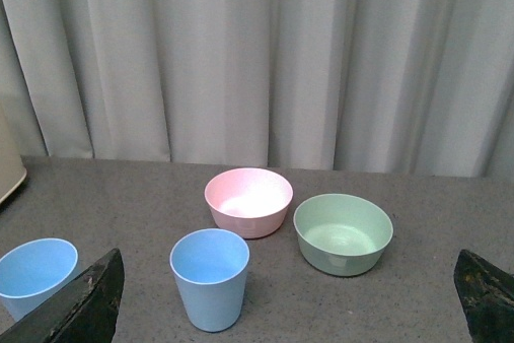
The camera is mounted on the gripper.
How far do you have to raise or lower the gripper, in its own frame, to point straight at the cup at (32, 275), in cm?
Down: 22.1 centimeters.
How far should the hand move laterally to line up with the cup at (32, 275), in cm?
Left: 22.2 centimeters.
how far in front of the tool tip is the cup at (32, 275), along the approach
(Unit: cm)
21.6 centimeters.
